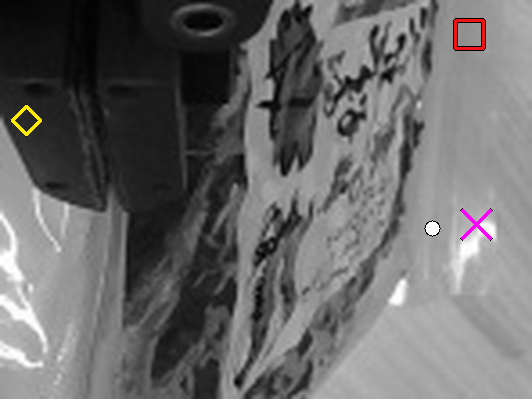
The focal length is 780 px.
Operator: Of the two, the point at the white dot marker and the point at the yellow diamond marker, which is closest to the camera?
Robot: The point at the yellow diamond marker, by the look of it.
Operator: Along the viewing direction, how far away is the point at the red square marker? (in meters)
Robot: That's 0.332 meters.
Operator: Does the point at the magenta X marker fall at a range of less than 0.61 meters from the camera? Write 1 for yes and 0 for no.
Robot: 1
